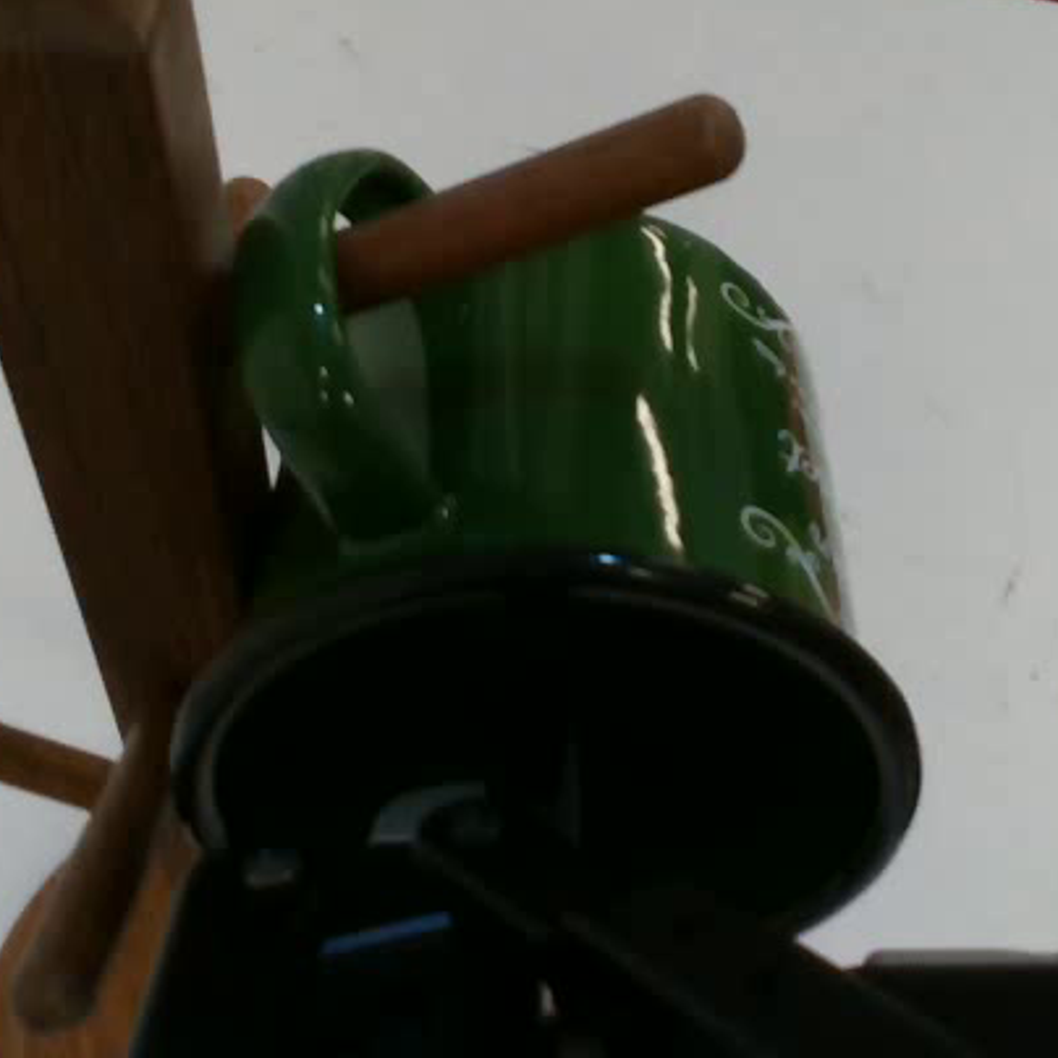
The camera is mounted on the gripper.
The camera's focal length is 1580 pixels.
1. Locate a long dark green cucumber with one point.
This image doesn't seem to have a long dark green cucumber in it.
2. Point to an upright post, then give the depth in centimeters.
(85, 247), 15.6 cm
3. Where in the image can you see a peg?
(538, 202)
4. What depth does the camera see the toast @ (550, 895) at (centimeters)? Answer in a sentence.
I'd need a view that shows the toast, and this one doesn't.
